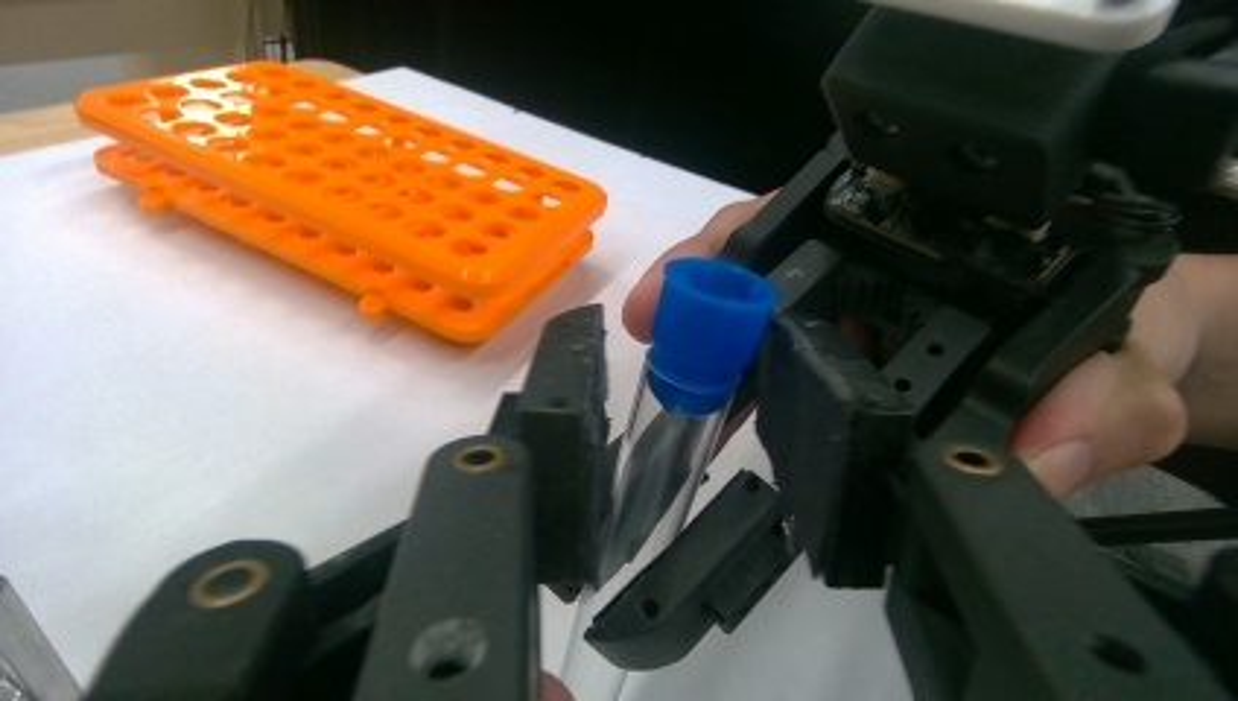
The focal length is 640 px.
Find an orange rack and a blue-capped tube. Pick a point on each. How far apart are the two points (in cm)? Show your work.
Orange rack: pixel (436, 223), depth ≈ 28.0 cm
Blue-capped tube: pixel (716, 302), depth ≈ 9.5 cm
Offset across the image ≈ 10.7 cm
Depth offset = 28.0 - 9.5 = 18.5 cm
Total distance = sqrt(offset across the image^2 + depth offset^2) = sqrt(10.7^2 + 18.5^2) = 21.4 cm
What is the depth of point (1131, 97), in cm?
10.7
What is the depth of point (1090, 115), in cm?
10.8
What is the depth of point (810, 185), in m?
0.155
